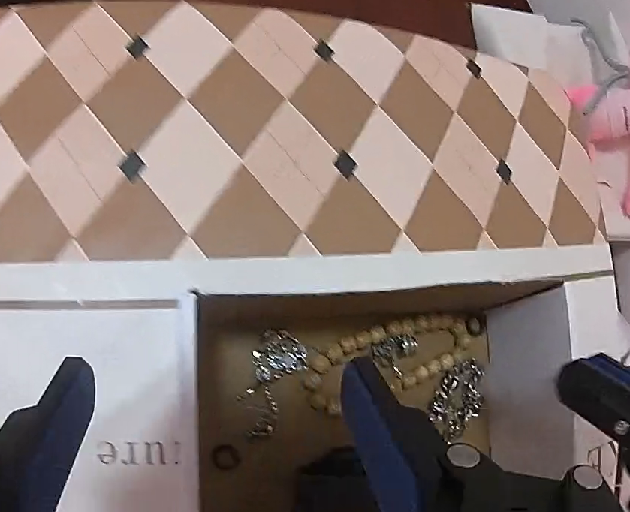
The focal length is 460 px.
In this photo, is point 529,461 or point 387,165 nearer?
point 529,461

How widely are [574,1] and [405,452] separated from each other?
1.11 metres

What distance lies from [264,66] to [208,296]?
0.17 m

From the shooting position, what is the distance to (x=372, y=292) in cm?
17.4

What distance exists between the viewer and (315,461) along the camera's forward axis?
0.708 feet

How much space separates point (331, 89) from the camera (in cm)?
27.5

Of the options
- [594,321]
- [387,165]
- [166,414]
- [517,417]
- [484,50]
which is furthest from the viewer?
[484,50]

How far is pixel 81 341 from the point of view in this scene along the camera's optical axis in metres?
0.20

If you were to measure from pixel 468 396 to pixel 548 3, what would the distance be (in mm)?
1056

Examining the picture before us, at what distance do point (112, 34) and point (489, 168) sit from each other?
262mm

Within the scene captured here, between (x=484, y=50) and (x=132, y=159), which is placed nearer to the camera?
(x=132, y=159)

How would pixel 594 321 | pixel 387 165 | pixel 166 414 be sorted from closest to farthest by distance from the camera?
pixel 166 414, pixel 387 165, pixel 594 321

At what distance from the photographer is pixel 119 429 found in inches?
7.73

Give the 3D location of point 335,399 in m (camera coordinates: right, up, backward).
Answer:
(0.012, -0.071, -0.223)

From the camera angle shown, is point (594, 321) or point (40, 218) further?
point (594, 321)

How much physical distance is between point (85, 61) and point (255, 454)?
9.64 inches

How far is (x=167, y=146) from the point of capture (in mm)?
238

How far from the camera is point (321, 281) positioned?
9.50 inches

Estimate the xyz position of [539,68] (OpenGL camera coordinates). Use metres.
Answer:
(0.416, 0.318, -0.703)

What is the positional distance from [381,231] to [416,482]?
191mm

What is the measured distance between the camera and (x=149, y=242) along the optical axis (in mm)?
223

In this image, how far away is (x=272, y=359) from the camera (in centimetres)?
22.2

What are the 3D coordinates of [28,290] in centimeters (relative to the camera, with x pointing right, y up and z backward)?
(-14.3, -1.8, -19.9)
